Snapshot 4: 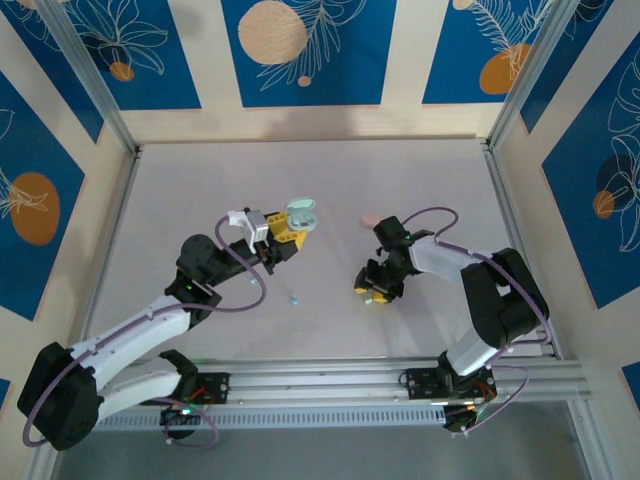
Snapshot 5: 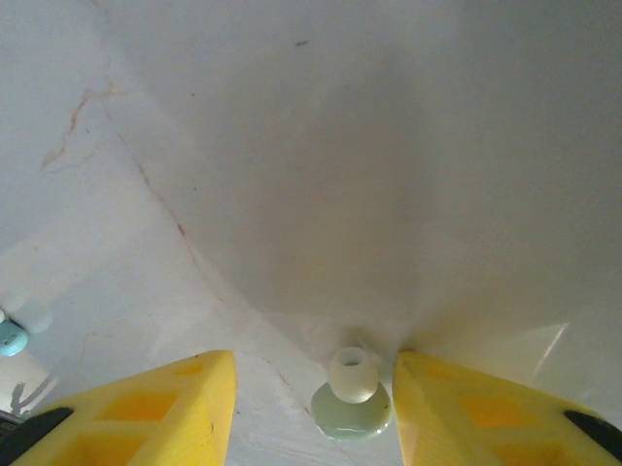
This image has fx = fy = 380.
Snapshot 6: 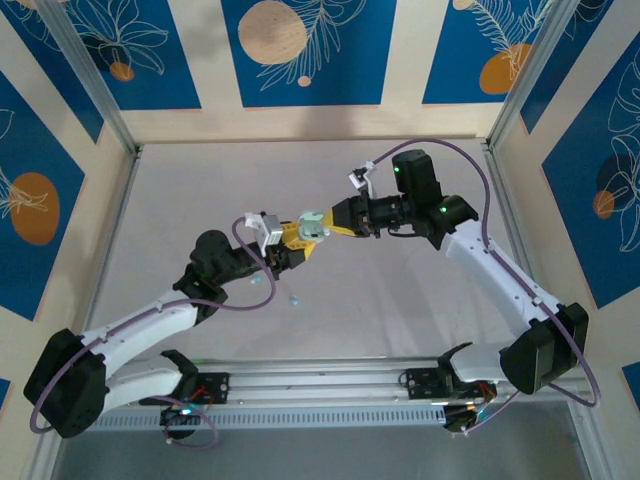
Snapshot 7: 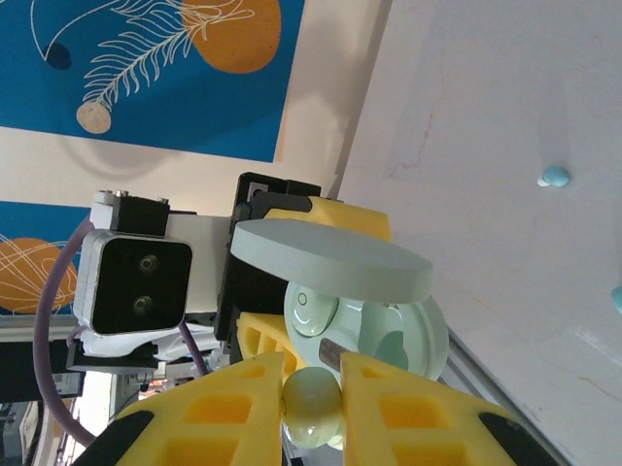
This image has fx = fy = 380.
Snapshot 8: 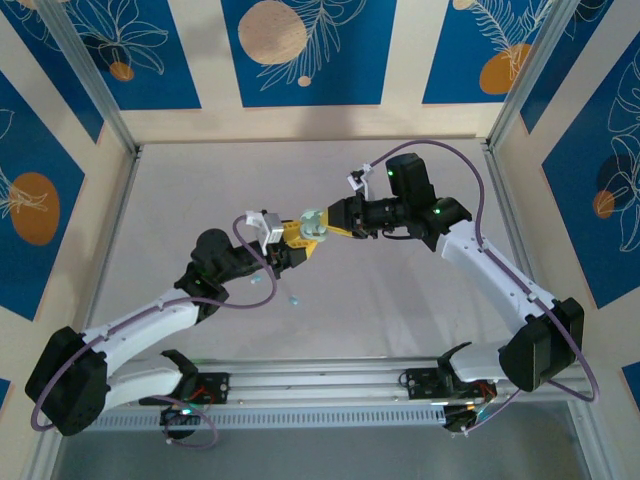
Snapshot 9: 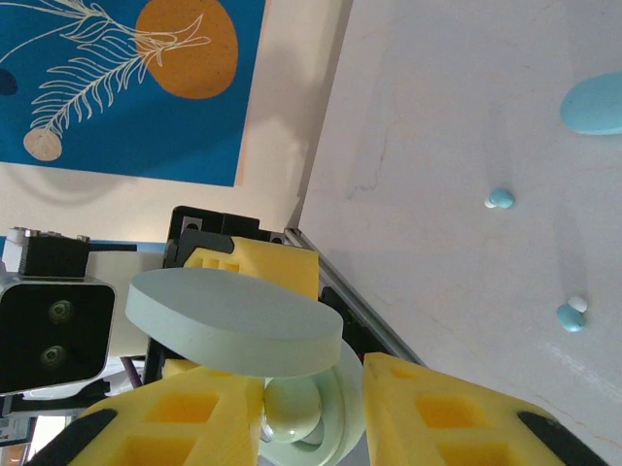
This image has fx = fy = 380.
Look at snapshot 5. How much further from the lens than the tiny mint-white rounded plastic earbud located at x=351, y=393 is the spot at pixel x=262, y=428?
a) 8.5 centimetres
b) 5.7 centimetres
b) 5.7 centimetres
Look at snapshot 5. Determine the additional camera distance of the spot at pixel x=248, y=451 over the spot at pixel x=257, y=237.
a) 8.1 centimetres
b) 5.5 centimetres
a) 8.1 centimetres
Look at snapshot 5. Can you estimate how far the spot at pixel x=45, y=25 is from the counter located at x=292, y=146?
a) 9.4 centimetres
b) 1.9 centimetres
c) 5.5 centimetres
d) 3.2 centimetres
c) 5.5 centimetres
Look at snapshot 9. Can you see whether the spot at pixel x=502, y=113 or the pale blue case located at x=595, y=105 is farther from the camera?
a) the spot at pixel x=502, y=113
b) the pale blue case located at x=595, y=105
a) the spot at pixel x=502, y=113
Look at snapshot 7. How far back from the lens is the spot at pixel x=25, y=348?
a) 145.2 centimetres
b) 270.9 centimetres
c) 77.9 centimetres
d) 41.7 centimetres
c) 77.9 centimetres
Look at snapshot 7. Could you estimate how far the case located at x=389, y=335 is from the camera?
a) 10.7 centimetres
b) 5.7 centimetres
a) 10.7 centimetres
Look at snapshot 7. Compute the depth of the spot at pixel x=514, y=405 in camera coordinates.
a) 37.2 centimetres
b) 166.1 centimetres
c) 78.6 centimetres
a) 37.2 centimetres
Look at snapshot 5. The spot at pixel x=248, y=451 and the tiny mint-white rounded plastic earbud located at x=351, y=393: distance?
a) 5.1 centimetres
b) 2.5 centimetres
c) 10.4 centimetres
c) 10.4 centimetres
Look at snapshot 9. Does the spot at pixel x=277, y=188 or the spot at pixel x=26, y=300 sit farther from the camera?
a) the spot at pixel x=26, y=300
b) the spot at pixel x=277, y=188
b) the spot at pixel x=277, y=188
